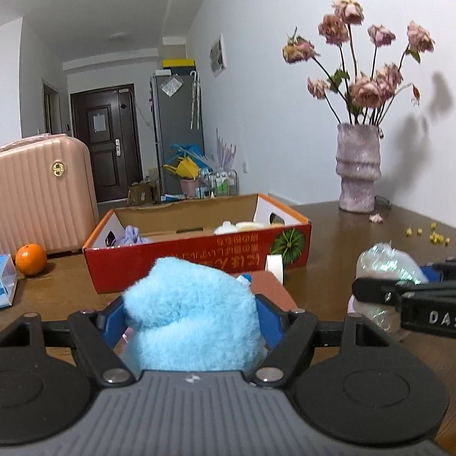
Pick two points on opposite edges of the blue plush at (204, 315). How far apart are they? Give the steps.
Actual size ≈ 6.8 cm
Edge pixels: (126, 318), (258, 313)
Size in pixels = √((258 - 126)² + (318 - 313)²) = 132 px
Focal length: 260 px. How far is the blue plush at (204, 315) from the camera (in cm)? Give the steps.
Distance = focal length × actual size / size in pixels = 260 × 6.8 / 132 = 13.4 cm
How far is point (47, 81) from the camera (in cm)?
277.0
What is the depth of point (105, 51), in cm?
338.4
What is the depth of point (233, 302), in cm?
13.0
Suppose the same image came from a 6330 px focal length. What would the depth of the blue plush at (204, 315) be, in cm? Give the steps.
Distance = focal length × actual size / size in pixels = 6330 × 6.8 / 132 = 326.1 cm
